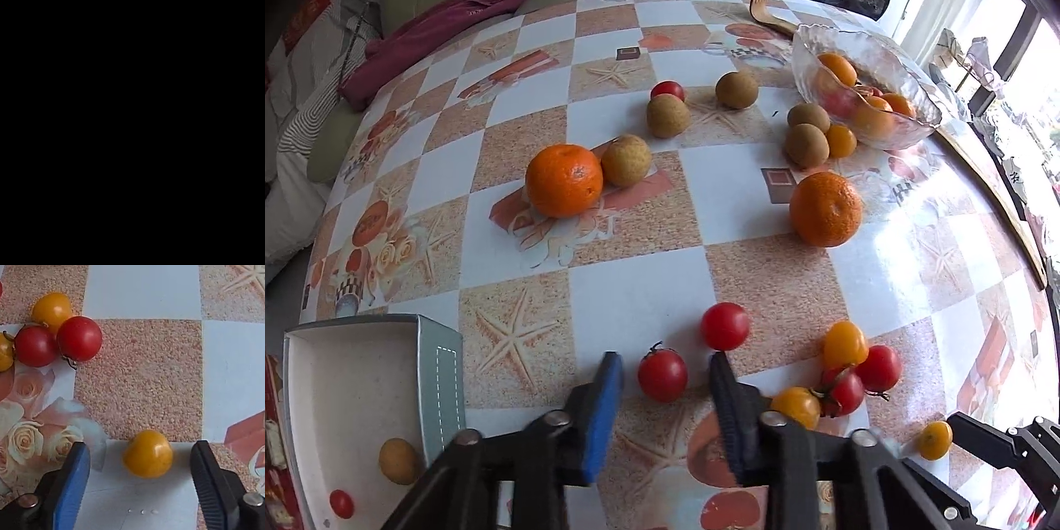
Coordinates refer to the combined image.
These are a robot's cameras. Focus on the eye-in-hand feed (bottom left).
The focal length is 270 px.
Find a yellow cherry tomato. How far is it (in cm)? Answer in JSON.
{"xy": [147, 454], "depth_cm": 10.9}
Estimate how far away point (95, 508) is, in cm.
12.3
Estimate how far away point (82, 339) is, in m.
0.123
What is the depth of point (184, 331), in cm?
13.8
